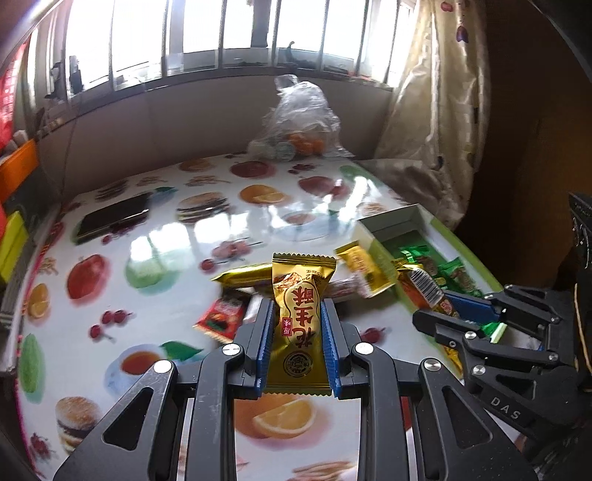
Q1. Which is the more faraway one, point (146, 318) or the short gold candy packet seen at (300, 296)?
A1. point (146, 318)

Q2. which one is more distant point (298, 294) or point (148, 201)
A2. point (148, 201)

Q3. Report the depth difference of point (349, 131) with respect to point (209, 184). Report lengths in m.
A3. approximately 0.253 metres

